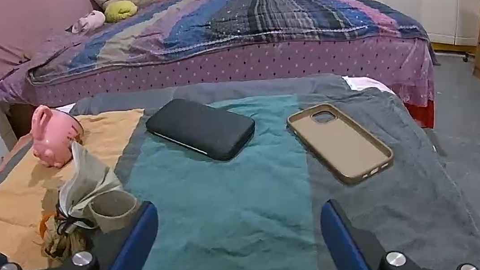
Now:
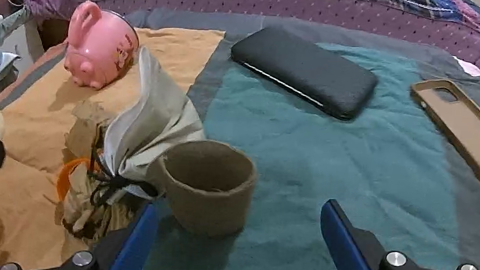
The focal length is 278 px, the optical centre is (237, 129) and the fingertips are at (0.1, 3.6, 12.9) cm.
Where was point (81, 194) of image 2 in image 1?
[52, 230]
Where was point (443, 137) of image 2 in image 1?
[309, 154]
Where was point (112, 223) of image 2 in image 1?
[72, 246]
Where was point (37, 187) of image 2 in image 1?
[27, 237]
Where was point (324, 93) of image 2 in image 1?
[209, 144]
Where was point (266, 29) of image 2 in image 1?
[173, 101]
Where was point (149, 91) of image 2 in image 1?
[79, 168]
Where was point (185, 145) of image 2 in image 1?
[101, 195]
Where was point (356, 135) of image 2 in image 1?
[231, 169]
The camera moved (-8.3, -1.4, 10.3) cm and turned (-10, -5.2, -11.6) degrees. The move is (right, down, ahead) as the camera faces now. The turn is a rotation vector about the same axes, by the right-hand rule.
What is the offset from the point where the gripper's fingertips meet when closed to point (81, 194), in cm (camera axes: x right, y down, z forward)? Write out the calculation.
Same point in image 1: (52, 230)
Lens distortion: too large to triangulate
Depth by eye ≈ 13.6 cm
Right of the camera ≈ -8.8 cm
Down from the camera ≈ 3.7 cm
Offset = (right, down, depth) - fingertips = (-8.8, 3.7, 13.6) - (0.1, 3.6, 12.9) = (-8.9, 0.1, 0.7) cm
Is that point where the fingertips would close? no
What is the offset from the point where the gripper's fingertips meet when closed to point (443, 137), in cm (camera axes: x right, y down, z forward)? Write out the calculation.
Same point in image 1: (309, 154)
Lens distortion: too large to triangulate
Depth by eye ≈ 20.9 cm
Right of the camera ≈ 19.3 cm
Down from the camera ≈ 0.7 cm
Offset = (right, down, depth) - fingertips = (19.3, 0.7, 20.9) - (0.1, 3.6, 12.9) = (19.2, -2.9, 8.0) cm
Is that point where the fingertips would close? no
